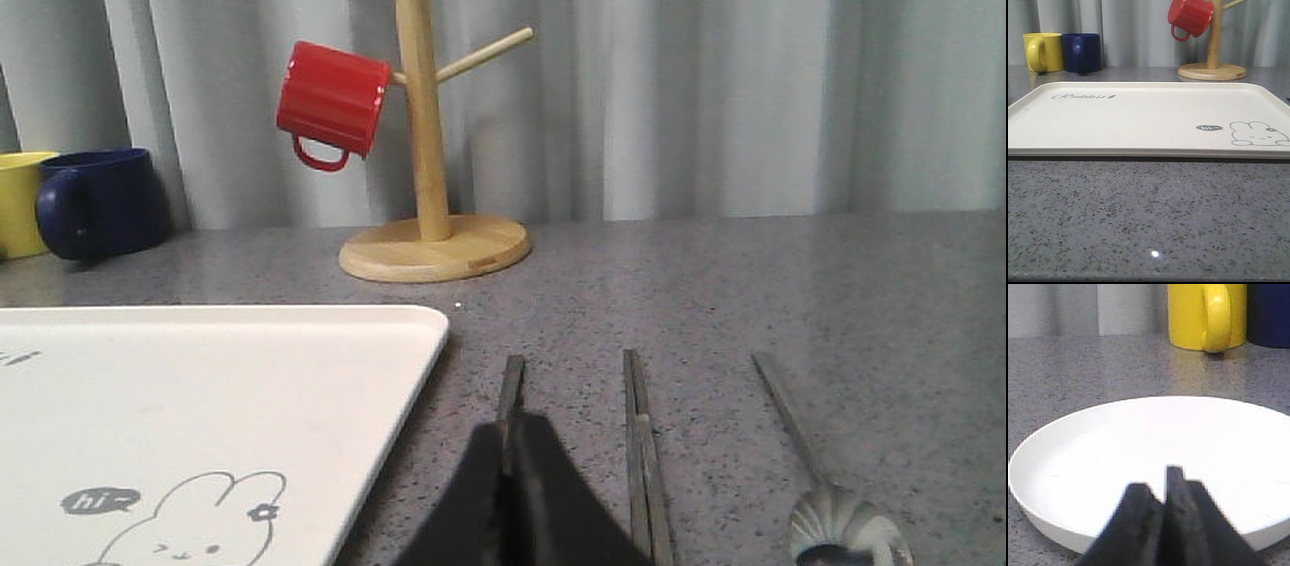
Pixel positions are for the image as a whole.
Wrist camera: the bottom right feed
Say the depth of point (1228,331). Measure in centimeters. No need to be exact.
57 centimetres.
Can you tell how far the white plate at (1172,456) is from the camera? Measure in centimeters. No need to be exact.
38 centimetres.
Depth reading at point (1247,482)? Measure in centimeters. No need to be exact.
34 centimetres.
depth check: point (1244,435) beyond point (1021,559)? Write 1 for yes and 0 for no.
1
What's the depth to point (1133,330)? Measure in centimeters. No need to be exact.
70 centimetres.
